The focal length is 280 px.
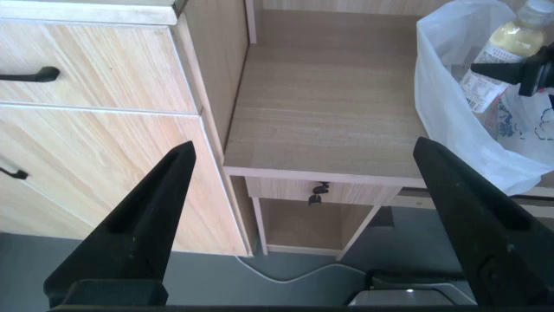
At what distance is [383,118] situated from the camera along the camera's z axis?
503mm

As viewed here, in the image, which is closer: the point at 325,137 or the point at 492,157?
the point at 492,157

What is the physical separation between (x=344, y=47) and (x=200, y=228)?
22.14 inches

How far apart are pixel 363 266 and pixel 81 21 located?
3.367ft

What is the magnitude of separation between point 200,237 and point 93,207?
0.921ft

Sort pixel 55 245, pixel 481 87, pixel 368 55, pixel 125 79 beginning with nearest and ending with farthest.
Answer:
pixel 125 79 < pixel 481 87 < pixel 368 55 < pixel 55 245

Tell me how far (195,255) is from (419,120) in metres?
0.869

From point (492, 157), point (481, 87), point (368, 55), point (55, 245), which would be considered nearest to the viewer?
point (492, 157)

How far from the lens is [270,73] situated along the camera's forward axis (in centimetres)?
56.1

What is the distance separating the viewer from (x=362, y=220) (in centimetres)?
69.5

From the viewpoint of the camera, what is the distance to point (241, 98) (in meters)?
0.524

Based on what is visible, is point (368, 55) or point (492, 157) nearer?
point (492, 157)

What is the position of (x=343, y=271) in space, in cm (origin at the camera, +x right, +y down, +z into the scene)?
(23.7, 39.0, 100.0)

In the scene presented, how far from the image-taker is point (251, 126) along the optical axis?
49.1 centimetres

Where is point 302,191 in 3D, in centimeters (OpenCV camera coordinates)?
(4.9, 5.6, 52.2)

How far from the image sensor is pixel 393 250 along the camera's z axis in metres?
1.040

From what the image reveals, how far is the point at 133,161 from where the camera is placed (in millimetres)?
476

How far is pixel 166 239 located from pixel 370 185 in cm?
43.9

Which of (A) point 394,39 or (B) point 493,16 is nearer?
(B) point 493,16

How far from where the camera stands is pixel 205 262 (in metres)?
1.017

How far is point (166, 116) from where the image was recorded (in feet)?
1.214

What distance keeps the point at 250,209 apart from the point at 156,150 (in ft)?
1.358

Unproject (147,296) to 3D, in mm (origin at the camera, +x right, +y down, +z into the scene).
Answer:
(-29, 31, 64)
